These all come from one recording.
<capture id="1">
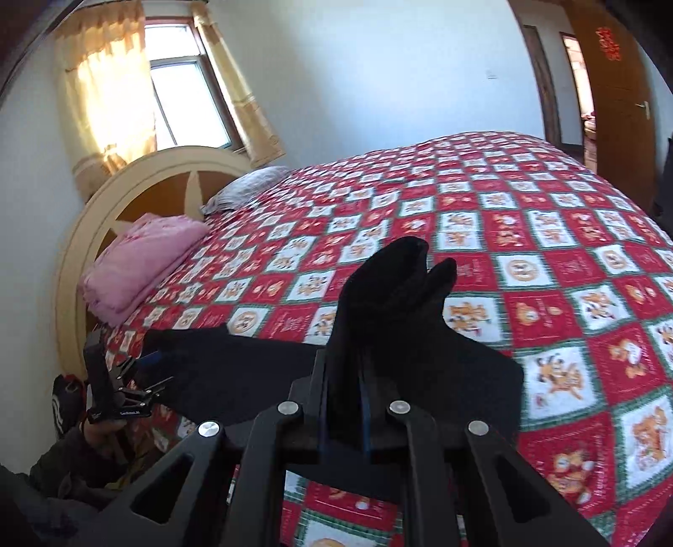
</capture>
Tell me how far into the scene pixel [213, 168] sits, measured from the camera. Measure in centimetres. 144.6
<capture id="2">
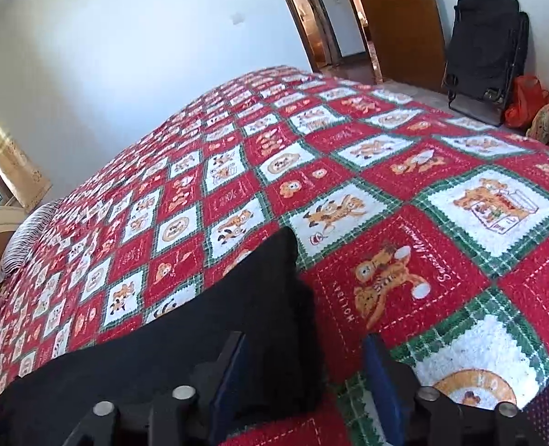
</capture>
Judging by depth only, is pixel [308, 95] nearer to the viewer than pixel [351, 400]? Nope
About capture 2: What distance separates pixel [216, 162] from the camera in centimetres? 55.9
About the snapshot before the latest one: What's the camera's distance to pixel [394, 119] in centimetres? 190.5
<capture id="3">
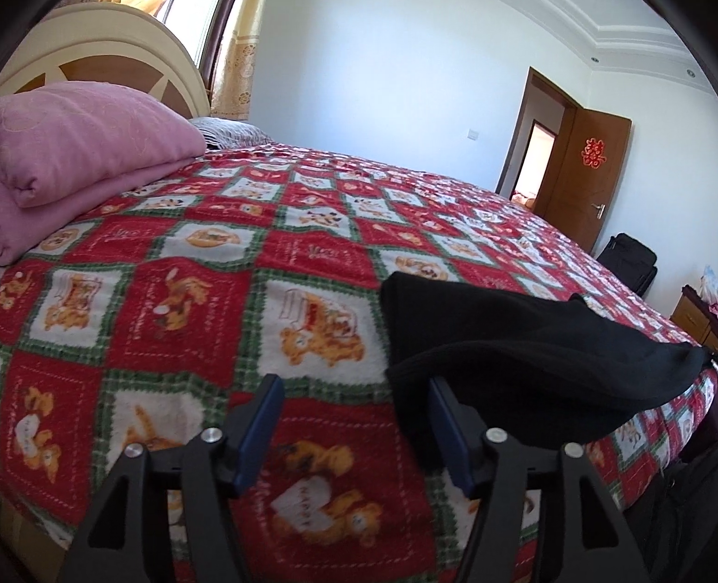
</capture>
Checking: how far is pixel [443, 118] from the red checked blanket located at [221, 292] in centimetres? 261.4
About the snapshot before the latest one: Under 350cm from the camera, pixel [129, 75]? Yep
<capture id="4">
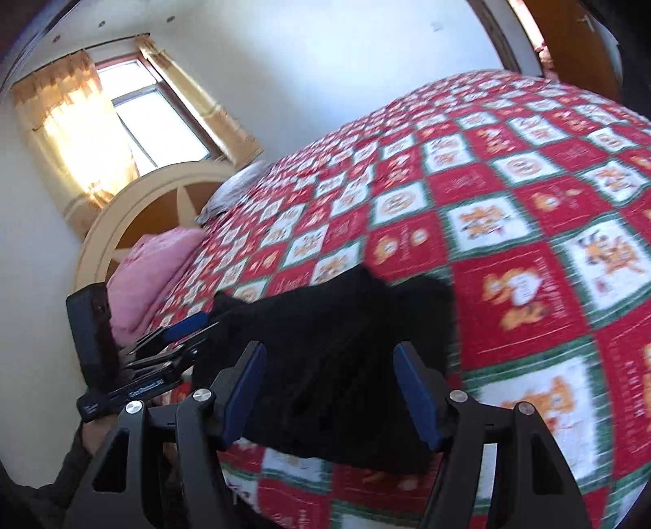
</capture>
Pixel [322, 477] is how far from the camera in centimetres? 15.1
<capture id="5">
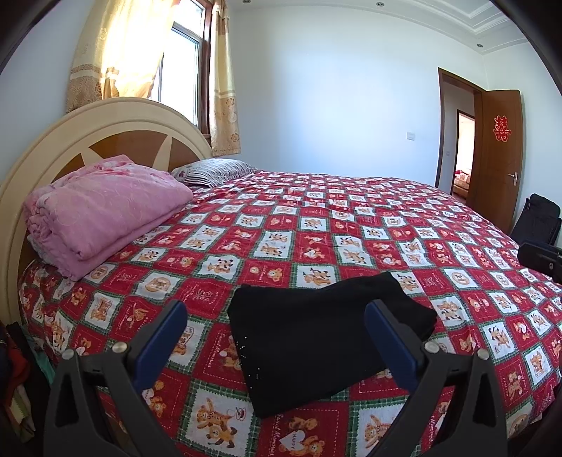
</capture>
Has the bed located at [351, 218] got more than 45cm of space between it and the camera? Yep
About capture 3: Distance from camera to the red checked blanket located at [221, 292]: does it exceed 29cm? Nope
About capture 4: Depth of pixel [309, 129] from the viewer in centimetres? 212.7
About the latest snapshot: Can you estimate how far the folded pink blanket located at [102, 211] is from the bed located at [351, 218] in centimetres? 72.7
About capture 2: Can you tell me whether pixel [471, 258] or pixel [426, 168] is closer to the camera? pixel [471, 258]
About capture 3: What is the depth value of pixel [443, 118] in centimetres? 209.9
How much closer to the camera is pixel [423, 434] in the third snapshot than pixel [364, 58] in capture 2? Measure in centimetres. 356.9
